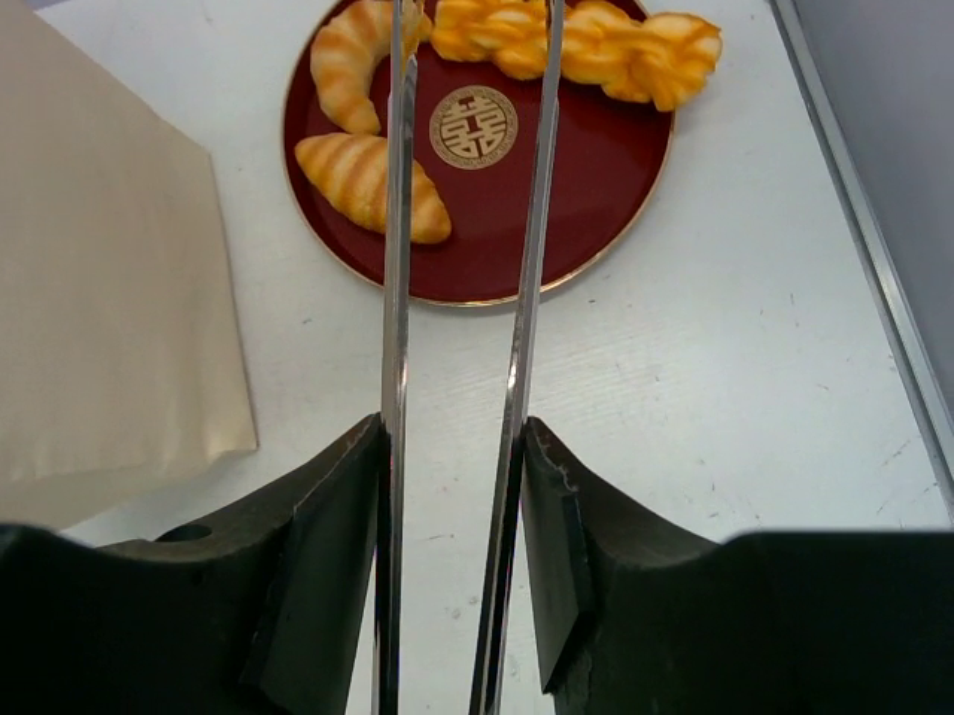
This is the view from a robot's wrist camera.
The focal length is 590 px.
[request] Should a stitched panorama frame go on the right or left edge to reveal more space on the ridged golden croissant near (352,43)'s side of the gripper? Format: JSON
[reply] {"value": "left"}
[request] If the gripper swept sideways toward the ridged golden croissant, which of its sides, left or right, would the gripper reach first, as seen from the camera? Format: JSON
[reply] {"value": "right"}
